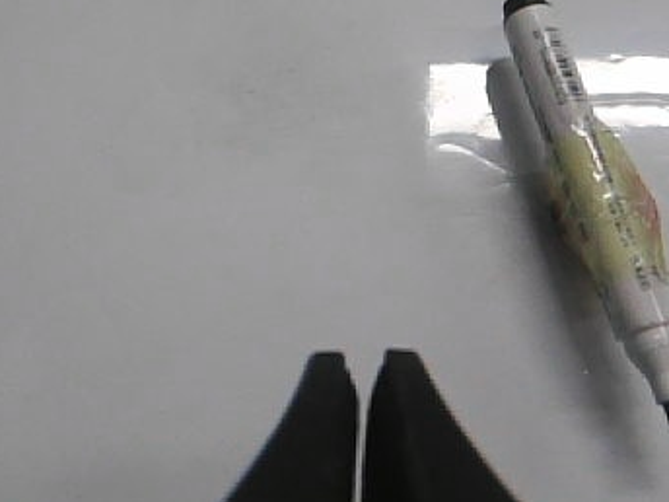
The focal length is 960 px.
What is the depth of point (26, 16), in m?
0.32
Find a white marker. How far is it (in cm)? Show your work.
Location: (596, 209)
Endpoints: (564, 231), (648, 189)
Size in pixels = √((648 - 564)² + (231 - 189)²) = 94 px
Real size ≈ 2.8 cm
Distance from the camera = focal length · real size / size in pixels = 960 · 2.8 / 94 = 28.6 cm
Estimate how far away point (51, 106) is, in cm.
30.2
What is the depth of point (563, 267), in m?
0.28
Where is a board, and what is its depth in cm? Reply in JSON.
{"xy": [34, 109], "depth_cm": 30.1}
